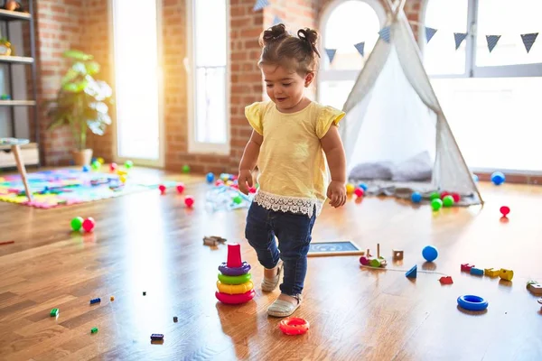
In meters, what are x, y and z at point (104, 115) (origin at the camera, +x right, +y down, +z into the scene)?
(-1.70, -0.67, 5.68)

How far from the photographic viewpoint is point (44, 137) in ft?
19.2

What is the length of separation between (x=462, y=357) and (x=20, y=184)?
3.99 meters

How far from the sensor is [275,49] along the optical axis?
5.64 feet

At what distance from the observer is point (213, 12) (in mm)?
5059

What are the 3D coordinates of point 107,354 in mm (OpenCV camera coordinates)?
(-449, 476, 1527)

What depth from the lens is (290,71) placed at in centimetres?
172

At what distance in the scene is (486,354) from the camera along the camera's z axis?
1.51m

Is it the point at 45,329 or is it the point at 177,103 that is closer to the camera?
the point at 45,329

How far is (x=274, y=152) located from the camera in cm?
182

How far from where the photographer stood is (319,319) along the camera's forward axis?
177 centimetres

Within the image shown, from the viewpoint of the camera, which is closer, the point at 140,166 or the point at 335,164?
the point at 335,164

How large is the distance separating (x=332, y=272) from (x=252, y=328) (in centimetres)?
64

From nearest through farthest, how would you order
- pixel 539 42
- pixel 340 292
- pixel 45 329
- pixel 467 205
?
pixel 45 329
pixel 340 292
pixel 467 205
pixel 539 42

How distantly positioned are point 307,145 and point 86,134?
493cm

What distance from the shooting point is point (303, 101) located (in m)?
1.83

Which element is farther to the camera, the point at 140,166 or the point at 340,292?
the point at 140,166

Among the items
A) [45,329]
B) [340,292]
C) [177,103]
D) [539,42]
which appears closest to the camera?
[45,329]

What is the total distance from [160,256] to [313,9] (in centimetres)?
341

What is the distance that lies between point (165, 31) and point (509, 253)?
3.95 meters

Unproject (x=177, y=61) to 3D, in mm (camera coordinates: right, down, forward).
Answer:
(-896, -1138, 5344)

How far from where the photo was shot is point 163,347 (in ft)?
5.16

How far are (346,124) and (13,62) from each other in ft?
11.5
